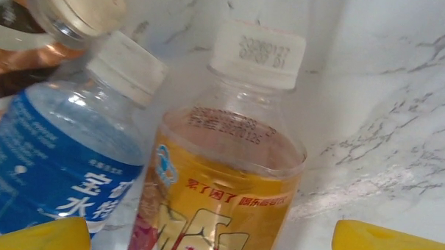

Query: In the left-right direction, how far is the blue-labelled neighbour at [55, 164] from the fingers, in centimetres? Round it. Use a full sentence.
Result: Relative to the jaws, the side-to-side position of the blue-labelled neighbour at [55, 164] is 6 cm to the left.
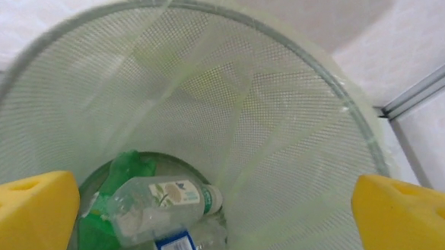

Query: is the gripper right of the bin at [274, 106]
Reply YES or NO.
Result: NO
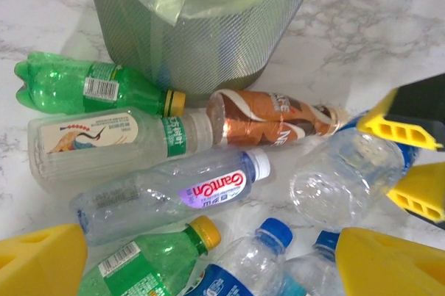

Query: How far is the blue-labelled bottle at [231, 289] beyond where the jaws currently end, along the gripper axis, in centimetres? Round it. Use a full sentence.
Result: The axial distance from the jaws to the blue-labelled bottle at [231, 289] is 7 cm.
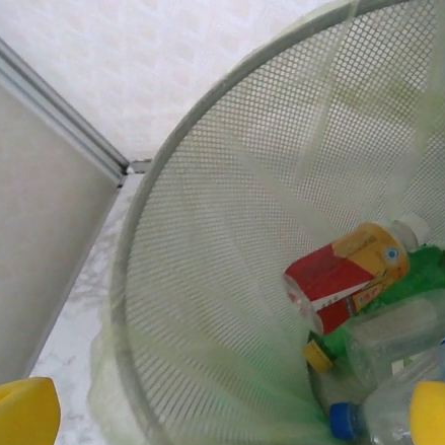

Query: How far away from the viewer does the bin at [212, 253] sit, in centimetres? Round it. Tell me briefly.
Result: The camera depth at the bin at [212, 253] is 27 cm.
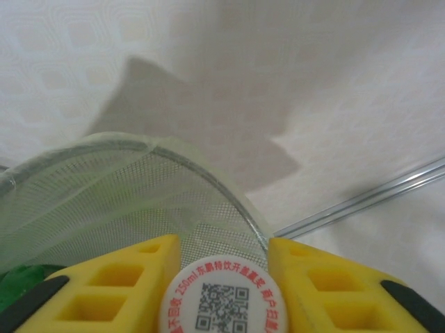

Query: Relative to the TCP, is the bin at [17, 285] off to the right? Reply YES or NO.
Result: NO
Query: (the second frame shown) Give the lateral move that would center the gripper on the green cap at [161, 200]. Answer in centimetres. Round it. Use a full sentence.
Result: Seen from the wrist camera, the green cap at [161, 200] is offset from the fingertips by 7 cm to the left.
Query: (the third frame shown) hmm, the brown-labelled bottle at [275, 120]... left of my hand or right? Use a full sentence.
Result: Relative to my fingers, the brown-labelled bottle at [275, 120] is on my right.
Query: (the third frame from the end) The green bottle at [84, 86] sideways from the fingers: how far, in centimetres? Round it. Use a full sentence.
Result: Compared with the fingertips, the green bottle at [84, 86] sits off to the side by 12 cm to the left.
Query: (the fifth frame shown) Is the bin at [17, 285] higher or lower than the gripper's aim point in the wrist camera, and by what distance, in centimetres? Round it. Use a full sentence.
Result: On the wrist cam picture, the bin at [17, 285] is away from where the fingers aim, vertically, by 19 cm down.
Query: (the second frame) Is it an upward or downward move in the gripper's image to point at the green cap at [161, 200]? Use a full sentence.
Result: Pointing the TCP at the green cap at [161, 200] means moving it in the image down.
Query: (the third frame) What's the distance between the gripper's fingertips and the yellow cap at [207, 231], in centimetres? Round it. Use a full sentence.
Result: Measured from the fingertips, the yellow cap at [207, 231] is 15 cm away.
